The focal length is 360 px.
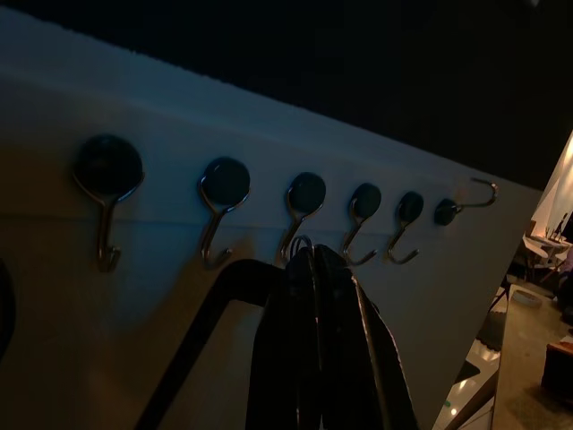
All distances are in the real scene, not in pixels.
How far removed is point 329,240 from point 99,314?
10.8cm

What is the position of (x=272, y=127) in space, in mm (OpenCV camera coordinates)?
(-5, -35, 143)

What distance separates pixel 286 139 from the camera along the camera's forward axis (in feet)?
0.486

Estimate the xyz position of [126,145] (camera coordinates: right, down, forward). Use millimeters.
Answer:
(-47, -21, 105)

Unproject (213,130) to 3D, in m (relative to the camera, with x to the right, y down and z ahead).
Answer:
(-0.025, -0.030, 0.127)

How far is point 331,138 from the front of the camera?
0.163 metres

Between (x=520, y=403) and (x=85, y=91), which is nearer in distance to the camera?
(x=85, y=91)

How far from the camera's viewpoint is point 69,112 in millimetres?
100

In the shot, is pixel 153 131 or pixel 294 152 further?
pixel 294 152

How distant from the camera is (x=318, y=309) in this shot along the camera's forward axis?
83 millimetres

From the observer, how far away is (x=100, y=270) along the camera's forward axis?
0.117 meters

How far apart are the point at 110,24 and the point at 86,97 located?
2.2cm

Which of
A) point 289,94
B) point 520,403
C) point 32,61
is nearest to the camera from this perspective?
point 32,61

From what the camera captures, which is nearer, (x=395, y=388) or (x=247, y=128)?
(x=395, y=388)

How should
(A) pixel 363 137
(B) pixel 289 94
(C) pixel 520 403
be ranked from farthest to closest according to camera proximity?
(C) pixel 520 403
(A) pixel 363 137
(B) pixel 289 94

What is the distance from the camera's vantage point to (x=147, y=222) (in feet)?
0.400

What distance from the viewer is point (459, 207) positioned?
248mm

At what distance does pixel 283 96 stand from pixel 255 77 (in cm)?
1.4

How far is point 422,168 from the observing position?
214mm

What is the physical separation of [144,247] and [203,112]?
0.168ft

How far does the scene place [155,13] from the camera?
4.23 inches

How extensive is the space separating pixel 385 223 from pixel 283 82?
10.6cm

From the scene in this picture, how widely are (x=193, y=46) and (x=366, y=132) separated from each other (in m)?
0.093
